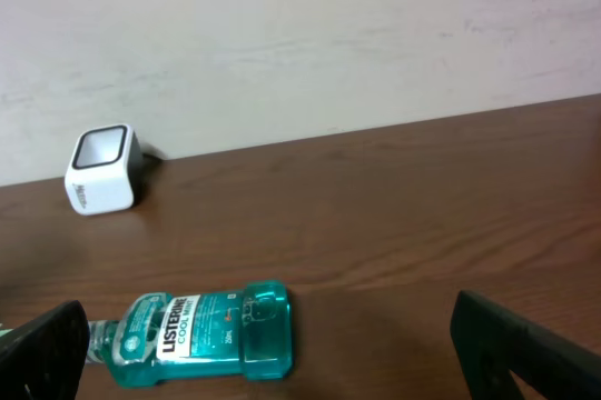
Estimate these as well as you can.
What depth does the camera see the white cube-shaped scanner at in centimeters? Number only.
47.0
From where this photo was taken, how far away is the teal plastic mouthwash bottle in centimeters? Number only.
25.1
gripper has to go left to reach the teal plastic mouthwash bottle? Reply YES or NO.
YES
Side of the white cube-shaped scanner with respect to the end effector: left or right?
left
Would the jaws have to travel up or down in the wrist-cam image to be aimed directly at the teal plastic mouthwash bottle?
down
